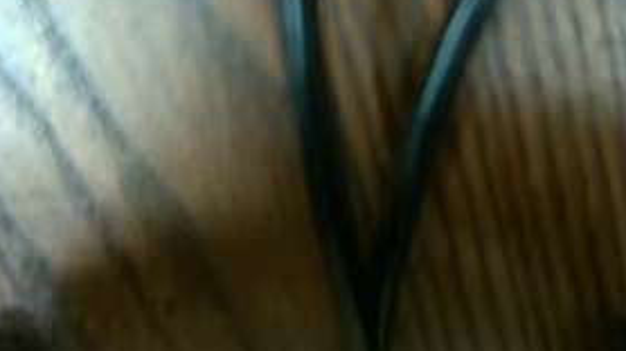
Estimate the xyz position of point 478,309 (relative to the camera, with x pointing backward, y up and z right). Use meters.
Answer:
(-0.100, -0.018, 0.022)

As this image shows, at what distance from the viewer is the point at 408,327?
10.2 cm

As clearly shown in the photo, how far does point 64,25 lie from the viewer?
90 millimetres

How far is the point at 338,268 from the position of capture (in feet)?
0.324

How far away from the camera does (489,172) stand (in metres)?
0.092

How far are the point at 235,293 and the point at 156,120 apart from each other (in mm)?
26

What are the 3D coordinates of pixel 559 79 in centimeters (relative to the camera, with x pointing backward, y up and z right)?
(-8.6, 1.2, 3.0)

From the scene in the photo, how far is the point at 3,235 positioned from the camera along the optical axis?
0.337 ft

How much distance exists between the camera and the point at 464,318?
10.0cm

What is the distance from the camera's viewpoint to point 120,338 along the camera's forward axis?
107 millimetres

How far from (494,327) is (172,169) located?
0.157ft

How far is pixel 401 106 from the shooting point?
9.0 cm

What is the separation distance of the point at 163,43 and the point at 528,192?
0.162ft

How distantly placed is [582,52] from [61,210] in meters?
0.070

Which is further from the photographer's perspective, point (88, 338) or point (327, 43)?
point (88, 338)

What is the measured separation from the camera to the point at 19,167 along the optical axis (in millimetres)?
98

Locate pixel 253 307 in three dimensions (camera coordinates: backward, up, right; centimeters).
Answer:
(-10.3, -1.8, -0.8)

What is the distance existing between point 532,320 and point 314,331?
0.029 meters

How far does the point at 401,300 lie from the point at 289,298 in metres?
0.015

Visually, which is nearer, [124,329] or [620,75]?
[620,75]
